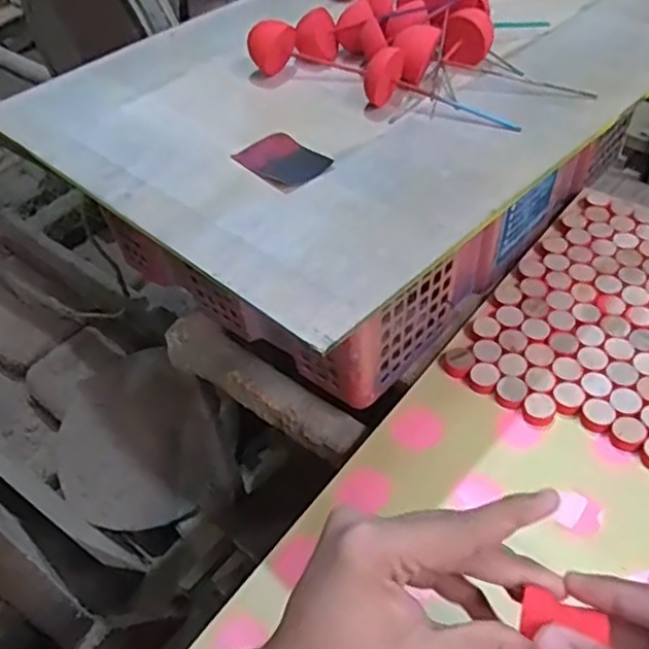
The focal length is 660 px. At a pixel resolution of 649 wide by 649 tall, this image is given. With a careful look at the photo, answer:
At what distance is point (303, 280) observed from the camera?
339mm

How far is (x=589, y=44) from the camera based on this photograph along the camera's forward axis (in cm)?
50.7

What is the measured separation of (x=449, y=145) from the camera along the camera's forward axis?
1.362ft

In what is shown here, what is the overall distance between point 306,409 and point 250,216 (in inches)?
7.57

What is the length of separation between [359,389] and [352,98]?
0.695 feet

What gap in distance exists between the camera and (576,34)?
51.6cm

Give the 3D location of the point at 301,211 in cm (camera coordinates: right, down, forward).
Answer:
(-1.4, -6.6, 38.5)

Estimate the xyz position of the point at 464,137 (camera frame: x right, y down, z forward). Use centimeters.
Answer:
(9.0, -12.0, 42.0)

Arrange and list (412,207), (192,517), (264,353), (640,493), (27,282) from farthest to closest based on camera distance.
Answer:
(27,282), (192,517), (264,353), (640,493), (412,207)

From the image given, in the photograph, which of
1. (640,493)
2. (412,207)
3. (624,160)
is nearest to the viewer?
(412,207)

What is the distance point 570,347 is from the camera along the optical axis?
501 mm

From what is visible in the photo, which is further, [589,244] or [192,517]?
[192,517]

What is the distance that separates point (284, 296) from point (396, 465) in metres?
0.187

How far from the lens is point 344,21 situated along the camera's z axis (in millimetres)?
512

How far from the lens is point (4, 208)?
1485 millimetres

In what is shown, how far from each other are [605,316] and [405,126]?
8.80 inches

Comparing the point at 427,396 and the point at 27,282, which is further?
the point at 27,282

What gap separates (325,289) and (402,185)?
97mm

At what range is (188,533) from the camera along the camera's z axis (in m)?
1.033

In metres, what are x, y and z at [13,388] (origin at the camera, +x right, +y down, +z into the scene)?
(-0.624, 0.129, 1.316)

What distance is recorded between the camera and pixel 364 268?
1.122 feet

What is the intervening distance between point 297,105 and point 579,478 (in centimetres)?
32.9

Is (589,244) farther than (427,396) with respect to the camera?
Yes
